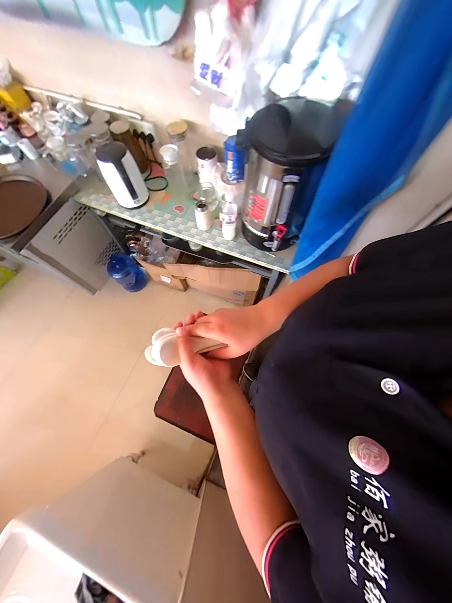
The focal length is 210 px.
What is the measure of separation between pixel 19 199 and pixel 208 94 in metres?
1.021

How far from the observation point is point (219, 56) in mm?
615

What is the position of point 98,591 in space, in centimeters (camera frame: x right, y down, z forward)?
(-31.3, 71.5, 51.1)

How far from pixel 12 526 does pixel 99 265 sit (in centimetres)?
136.3

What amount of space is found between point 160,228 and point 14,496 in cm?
205.7

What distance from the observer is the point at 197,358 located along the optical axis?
322 mm

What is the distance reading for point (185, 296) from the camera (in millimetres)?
1807

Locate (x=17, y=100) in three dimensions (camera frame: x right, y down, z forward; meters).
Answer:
(-1.086, -1.046, 1.077)

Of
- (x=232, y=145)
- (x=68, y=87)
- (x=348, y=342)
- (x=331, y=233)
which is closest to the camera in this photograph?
(x=348, y=342)

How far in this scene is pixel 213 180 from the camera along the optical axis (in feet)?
3.273

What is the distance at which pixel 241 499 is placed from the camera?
27.1 cm

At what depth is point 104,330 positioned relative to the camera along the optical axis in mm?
1771

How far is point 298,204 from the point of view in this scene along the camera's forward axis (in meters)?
0.665

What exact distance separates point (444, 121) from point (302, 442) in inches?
24.01

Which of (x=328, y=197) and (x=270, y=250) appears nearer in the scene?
(x=328, y=197)

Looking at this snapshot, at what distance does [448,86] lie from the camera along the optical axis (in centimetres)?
33.5

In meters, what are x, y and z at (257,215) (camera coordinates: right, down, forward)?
(0.121, -0.327, 0.789)

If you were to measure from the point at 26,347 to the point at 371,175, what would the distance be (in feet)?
8.557

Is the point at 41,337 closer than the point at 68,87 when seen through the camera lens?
No

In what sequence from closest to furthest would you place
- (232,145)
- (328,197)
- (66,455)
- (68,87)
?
(328,197) < (232,145) < (68,87) < (66,455)

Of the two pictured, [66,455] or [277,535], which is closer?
[277,535]

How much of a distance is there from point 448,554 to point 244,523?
230 millimetres

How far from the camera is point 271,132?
0.644 meters
